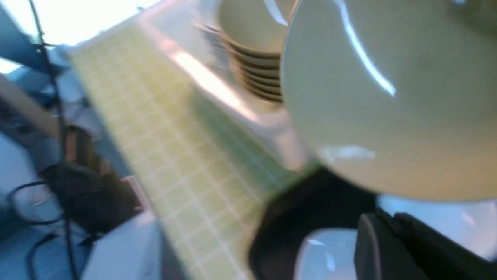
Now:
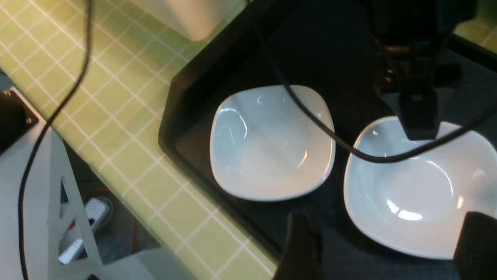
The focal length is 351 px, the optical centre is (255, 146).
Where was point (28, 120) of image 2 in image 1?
[136, 208]
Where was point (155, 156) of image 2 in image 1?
[240, 271]
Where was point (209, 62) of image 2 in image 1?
[302, 194]
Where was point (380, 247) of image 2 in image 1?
out of view
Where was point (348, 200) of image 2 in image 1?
out of view
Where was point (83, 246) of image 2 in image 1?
out of view
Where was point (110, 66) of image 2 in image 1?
[213, 177]
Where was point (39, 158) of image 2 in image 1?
[136, 244]
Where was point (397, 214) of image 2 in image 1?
out of view
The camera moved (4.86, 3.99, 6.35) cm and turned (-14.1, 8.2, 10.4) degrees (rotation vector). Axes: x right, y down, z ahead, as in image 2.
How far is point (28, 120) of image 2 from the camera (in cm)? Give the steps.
Same point in image 1: (136, 208)
Lens distortion: small
Without the rotation = (136, 208) rotated by (14.1, -8.2, -10.4) degrees = (86, 148)
Shift in x = 86 - 28 = 58 px
Pixels from centre = 86 - 255 = -169 px
Depth = (focal length * move right - pixels from centre * move ahead) / shift = (351 * 4.86 - (-169) * 6.35) / 58 = (1705.86 - (-1073.15)) / 58 = 2779.01 / 58 = 47.9 cm
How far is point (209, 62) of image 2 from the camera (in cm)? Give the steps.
Same point in image 1: (302, 194)
Lens distortion: small
Without the rotation = (302, 194) rotated by (14.1, -8.2, -10.4) degrees = (251, 103)
Shift in x = 251 - 209 = 42 px
Pixels from centre = 251 - 255 = -4 px
Depth = (focal length * move right - pixels from centre * move ahead) / shift = (351 * 4.86 - (-4) * 6.35) / 42 = (1705.86 - (-25.4)) / 42 = 1731.26 / 42 = 41.2 cm
